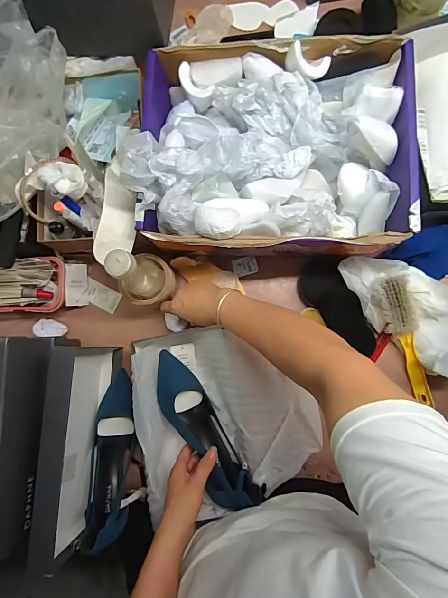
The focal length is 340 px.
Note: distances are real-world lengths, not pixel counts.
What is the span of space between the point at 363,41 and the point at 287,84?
0.124 metres

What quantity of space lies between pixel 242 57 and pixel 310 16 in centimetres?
22.5

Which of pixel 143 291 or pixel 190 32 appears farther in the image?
pixel 190 32

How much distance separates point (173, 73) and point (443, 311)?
1.940ft

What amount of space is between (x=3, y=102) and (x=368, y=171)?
57.0 cm

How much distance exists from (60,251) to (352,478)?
0.587 metres

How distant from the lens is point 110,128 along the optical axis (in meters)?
0.633

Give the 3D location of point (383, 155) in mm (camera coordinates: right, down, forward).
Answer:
(237, -213, 503)

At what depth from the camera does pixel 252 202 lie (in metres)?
0.523

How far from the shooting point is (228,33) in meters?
0.684

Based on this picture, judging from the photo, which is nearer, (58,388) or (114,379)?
(58,388)

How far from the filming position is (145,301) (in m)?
0.564

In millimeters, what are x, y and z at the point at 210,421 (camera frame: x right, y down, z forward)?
(-22, 209, 578)

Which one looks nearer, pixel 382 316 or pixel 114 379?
pixel 382 316

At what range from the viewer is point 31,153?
1.781 ft

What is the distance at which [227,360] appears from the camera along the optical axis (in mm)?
534

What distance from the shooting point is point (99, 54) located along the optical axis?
23.49 inches

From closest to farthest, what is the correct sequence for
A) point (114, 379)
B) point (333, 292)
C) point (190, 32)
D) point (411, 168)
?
1. point (411, 168)
2. point (333, 292)
3. point (114, 379)
4. point (190, 32)

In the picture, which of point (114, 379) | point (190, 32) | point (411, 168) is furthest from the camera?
point (190, 32)

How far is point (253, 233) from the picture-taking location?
19.92 inches

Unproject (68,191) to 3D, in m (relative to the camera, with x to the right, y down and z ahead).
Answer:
(-0.233, -0.161, 0.508)

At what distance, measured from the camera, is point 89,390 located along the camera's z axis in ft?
1.966

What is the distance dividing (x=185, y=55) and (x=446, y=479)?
634 mm
